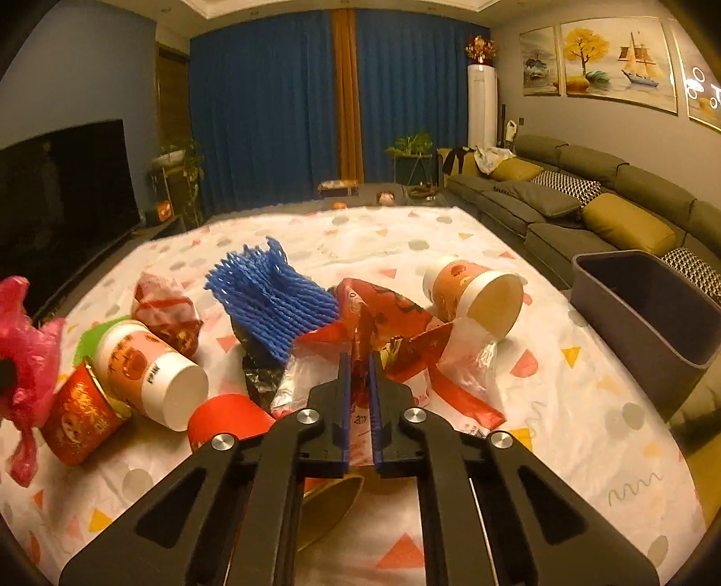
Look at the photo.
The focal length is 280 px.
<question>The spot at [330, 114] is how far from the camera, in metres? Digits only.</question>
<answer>2.59</answer>
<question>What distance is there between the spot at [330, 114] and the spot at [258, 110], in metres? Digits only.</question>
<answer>0.81</answer>
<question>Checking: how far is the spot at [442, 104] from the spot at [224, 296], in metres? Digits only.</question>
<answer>3.46</answer>
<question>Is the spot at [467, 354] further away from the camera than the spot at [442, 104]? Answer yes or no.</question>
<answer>No</answer>
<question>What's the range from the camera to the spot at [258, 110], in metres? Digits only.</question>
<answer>2.44</answer>
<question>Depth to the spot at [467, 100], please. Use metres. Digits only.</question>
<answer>2.58</answer>
